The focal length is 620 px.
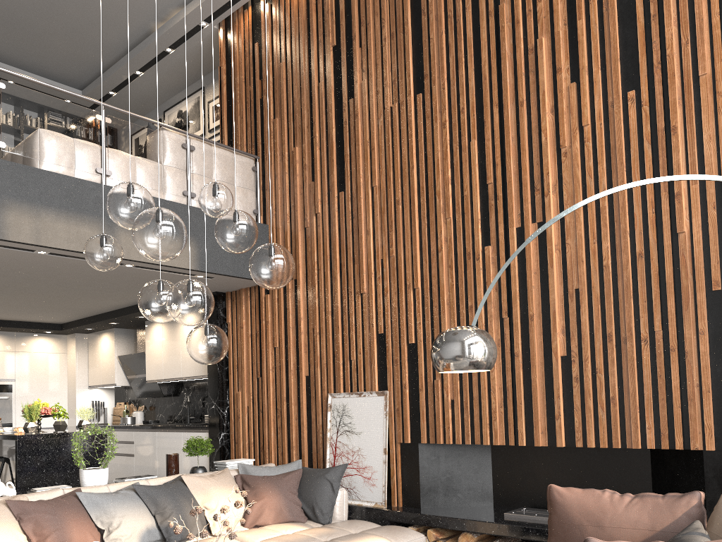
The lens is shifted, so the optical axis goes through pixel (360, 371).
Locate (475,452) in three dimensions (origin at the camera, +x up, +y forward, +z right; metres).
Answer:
(-0.68, 5.20, 0.96)

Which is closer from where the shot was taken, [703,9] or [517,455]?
[703,9]

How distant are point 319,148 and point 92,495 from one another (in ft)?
12.4

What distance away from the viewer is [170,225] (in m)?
2.66

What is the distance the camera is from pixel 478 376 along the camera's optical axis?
4.78m

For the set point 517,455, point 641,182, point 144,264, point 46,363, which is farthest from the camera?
point 46,363

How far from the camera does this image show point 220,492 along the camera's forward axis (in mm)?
4923

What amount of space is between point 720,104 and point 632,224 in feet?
2.66

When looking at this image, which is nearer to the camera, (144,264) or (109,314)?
(144,264)

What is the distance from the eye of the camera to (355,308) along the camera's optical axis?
565 centimetres

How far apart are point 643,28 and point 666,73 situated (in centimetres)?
36

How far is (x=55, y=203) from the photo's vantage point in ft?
15.9

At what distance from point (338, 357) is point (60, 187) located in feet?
8.79

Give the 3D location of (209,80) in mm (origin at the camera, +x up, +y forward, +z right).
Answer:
(3833, 8124, -2000)

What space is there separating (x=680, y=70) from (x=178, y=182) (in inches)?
164

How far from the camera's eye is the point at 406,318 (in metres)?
5.26

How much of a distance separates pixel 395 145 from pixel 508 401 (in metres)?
2.44

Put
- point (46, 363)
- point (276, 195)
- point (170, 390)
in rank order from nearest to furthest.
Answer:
point (276, 195) → point (170, 390) → point (46, 363)

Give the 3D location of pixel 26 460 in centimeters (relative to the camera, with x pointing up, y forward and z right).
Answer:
(-87, 605, -328)

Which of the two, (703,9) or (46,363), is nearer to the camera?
(703,9)

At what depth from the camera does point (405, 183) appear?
5262 mm

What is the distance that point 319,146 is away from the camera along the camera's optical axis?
600 cm

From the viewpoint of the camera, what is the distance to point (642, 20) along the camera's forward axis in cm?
399
